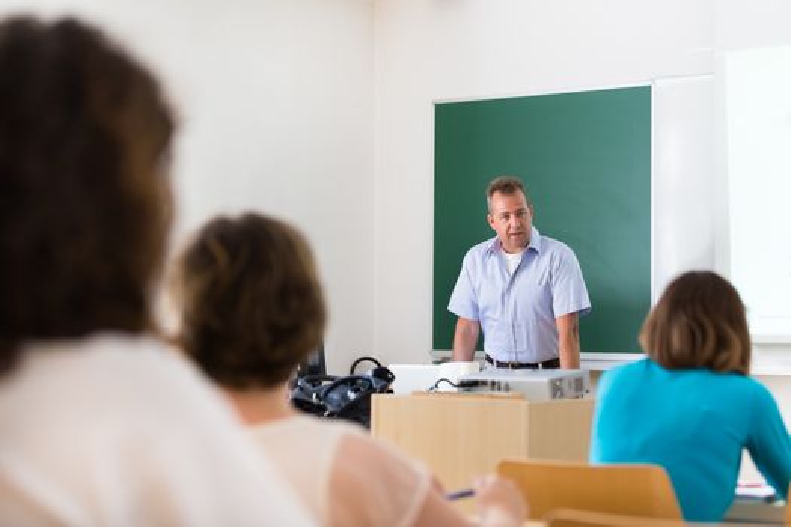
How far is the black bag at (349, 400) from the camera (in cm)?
386.3
